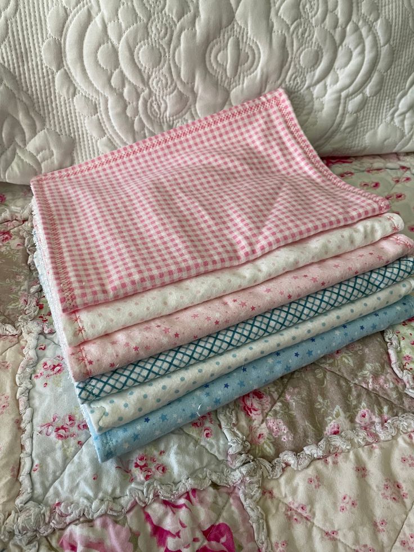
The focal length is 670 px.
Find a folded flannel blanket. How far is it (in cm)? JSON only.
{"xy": [221, 281], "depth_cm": 45.1}
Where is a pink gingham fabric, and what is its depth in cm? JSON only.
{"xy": [189, 204], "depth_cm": 50.3}
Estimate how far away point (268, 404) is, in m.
0.463
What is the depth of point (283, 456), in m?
0.437
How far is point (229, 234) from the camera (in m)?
0.480
